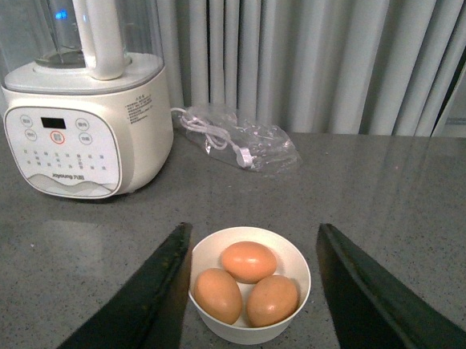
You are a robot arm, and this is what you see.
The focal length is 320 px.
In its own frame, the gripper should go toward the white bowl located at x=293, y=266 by 6.2cm to the right and 18.4cm down.
